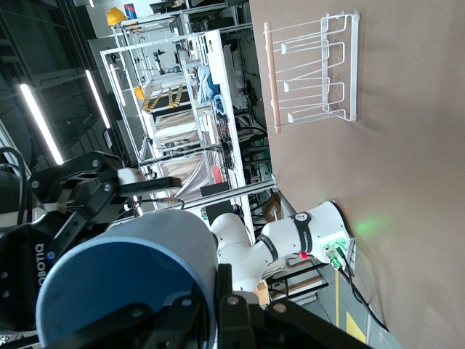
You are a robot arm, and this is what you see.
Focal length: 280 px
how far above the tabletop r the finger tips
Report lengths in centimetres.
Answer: 40 centimeters
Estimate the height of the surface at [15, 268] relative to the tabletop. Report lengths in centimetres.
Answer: 56 centimeters
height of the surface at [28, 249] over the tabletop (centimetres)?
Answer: 55 centimeters
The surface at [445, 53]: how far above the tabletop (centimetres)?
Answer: 0 centimeters
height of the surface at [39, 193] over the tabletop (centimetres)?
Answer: 53 centimeters
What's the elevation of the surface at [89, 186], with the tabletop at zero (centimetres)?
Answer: 49 centimeters
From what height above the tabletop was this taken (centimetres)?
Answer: 39 centimeters
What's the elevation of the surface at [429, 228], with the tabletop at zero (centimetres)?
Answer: 0 centimeters
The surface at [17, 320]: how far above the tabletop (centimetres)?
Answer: 57 centimeters
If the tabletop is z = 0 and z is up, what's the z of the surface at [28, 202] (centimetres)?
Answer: 55 centimeters
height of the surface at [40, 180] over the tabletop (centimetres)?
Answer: 53 centimeters
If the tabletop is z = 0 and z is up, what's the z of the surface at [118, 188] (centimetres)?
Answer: 46 centimeters
